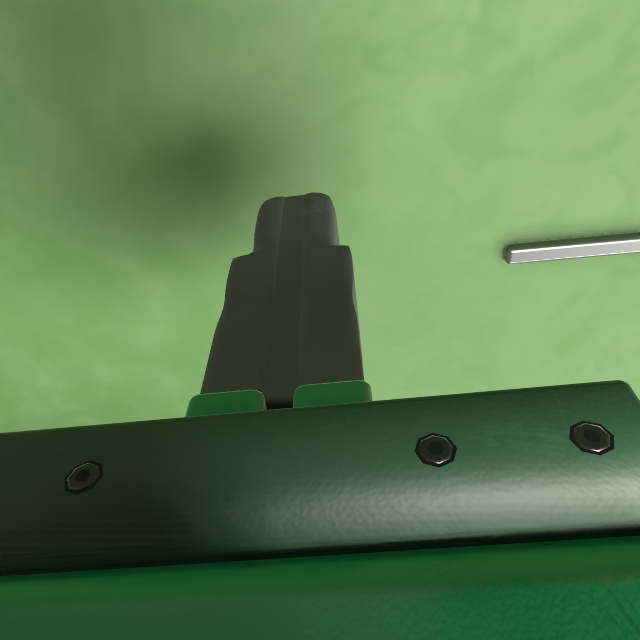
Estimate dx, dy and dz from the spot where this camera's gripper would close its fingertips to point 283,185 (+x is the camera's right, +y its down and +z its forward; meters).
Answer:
(-0.015, -0.052, 0.142)

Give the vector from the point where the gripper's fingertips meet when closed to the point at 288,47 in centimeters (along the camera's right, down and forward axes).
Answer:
(-1.0, -10.6, 9.8)

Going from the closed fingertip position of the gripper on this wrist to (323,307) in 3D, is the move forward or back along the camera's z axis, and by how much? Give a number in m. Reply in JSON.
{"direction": "back", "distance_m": 0.051}

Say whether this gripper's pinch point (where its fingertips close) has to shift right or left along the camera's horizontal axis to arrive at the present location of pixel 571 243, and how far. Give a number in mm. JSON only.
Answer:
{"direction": "right", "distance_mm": 154}

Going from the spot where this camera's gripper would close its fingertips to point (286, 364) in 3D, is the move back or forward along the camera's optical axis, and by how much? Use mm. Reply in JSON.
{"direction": "back", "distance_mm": 61}

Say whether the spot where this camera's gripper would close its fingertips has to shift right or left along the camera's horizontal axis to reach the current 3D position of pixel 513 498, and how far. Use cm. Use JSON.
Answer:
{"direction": "right", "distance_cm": 2.6}

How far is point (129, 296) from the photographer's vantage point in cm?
34.3

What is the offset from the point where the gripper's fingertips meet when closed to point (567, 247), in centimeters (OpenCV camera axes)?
(15.2, -1.9, 15.8)

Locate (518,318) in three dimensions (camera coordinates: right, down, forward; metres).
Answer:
(0.134, -0.001, 0.354)

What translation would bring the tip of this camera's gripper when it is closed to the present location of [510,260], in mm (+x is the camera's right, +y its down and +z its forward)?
(120, -12, 164)

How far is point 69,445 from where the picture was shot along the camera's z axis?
0.227ft

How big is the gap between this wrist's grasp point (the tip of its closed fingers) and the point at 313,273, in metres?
0.04

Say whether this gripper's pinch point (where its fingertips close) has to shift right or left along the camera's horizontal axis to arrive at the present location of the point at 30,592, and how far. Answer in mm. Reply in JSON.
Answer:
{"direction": "left", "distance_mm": 25}

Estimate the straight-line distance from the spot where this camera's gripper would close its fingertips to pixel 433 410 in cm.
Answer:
9.4

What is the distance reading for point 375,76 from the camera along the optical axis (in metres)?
0.26

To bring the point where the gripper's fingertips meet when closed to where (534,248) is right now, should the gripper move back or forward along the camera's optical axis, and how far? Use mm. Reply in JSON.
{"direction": "forward", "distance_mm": 159}

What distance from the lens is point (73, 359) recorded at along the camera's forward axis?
0.38 m

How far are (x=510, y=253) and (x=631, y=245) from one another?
0.07m
